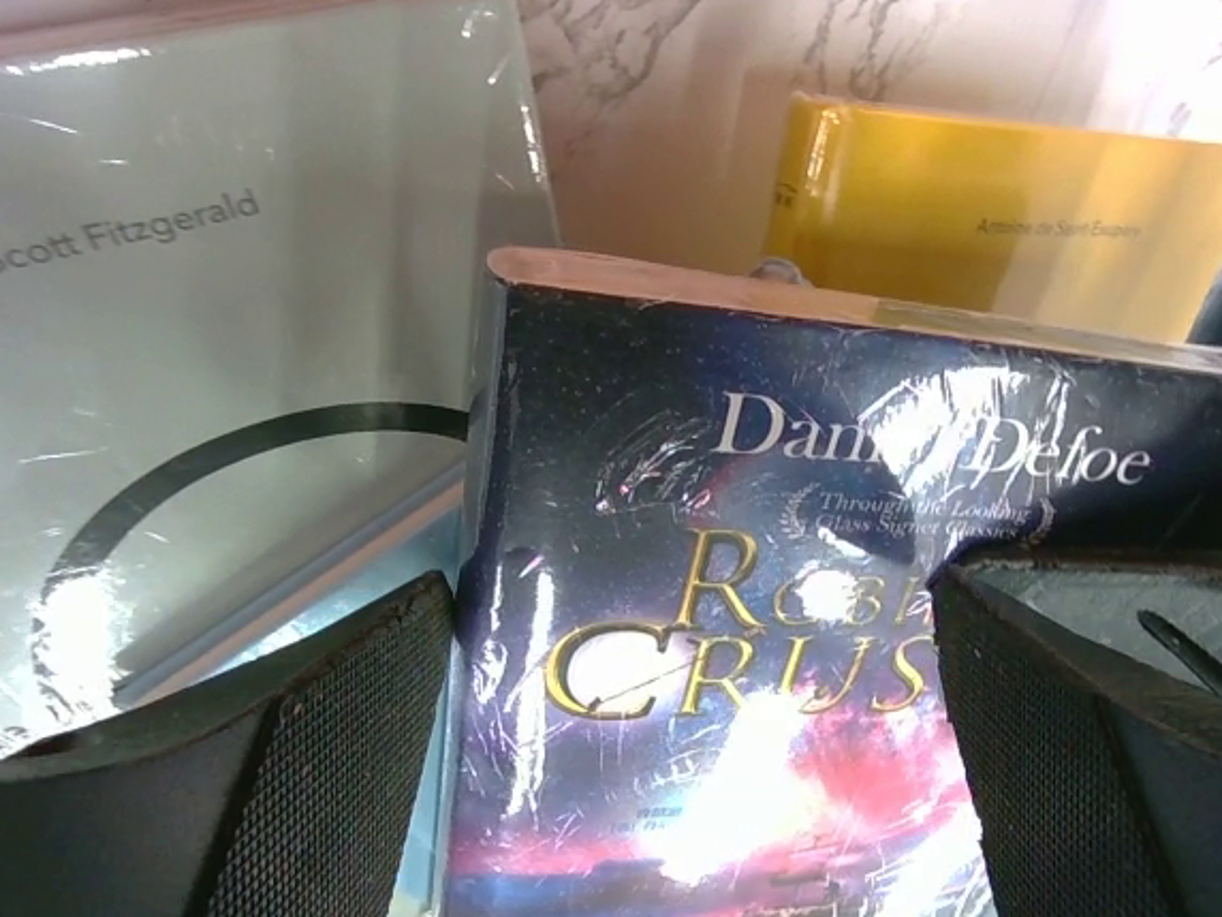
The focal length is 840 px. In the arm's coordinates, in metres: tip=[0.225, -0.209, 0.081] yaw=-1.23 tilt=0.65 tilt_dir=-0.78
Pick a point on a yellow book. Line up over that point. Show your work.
Yellow book: pixel (1090, 229)
Where the gripper would land: (686, 589)
Gap right in the picture ~ 0.137 m
Gap up in the picture ~ 0.033 m
Picture right, in the arm's axes = (cos(yaw), sin(yaw)) = (cos(-1.23), sin(-1.23)) = (0.334, -0.942)
Picture up, in the arm's axes = (-sin(yaw), cos(yaw)) = (0.942, 0.334)
Move = gap right * picture right + gap up * picture up = 0.137 * (0.334, -0.942) + 0.033 * (0.942, 0.334) = (0.077, -0.118) m
Target = tip + move = (0.225, -0.209) + (0.077, -0.118) = (0.302, -0.327) m
Length of the move = sqrt(0.077**2 + (-0.118)**2) = 0.141 m
Lined up already (within 0.02 m)? 0.141 >= 0.02, so no
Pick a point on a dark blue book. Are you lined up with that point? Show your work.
Dark blue book: pixel (733, 469)
Where the gripper would land: (686, 589)
Gap right in the picture ~ 0.006 m
Gap up in the picture ~ 0.026 m
Picture right, in the arm's axes = (cos(yaw), sin(yaw)) = (cos(-1.23), sin(-1.23)) = (0.334, -0.942)
Picture up, in the arm's axes = (-sin(yaw), cos(yaw)) = (0.942, 0.334)
Move = gap right * picture right + gap up * picture up = 0.006 * (0.334, -0.942) + 0.026 * (0.942, 0.334) = (0.026, 0.003) m
Target = tip + move = (0.225, -0.209) + (0.026, 0.003) = (0.251, -0.206) m
Length of the move = sqrt(0.026**2 + 0.003**2) = 0.026 m
Lined up (within 0.02 m)? 0.026 >= 0.02, so no
